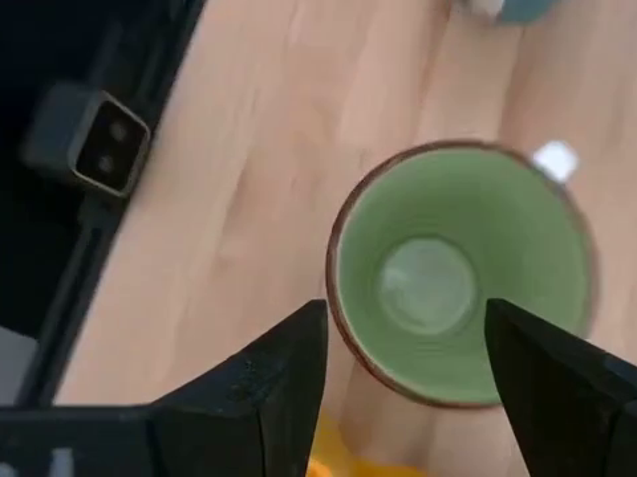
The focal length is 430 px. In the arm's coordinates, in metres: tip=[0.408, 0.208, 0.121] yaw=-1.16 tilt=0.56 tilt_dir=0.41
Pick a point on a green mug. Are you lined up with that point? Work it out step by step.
Green mug: pixel (461, 232)
Going straight down, the gripper lands at: (390, 321)
Error right in the picture: about 0.035 m
Error up in the picture: about 0.045 m
Picture right, in the arm's axes = (cos(yaw), sin(yaw)) = (cos(-1.16), sin(-1.16)) = (0.399, -0.917)
Picture up, in the arm's axes = (-sin(yaw), cos(yaw)) = (0.917, 0.399)
Move = error right * picture right + error up * picture up = 0.035 * (0.399, -0.917) + 0.045 * (0.917, 0.399) = (0.055, -0.014) m
Goal = tip + move = (0.408, 0.208) + (0.055, -0.014) = (0.463, 0.194) m
Distance to move = sqrt(0.055^2 + (-0.014)^2) = 0.057 m
Lined up (within 0.02 m)? 0.057 >= 0.02, so no
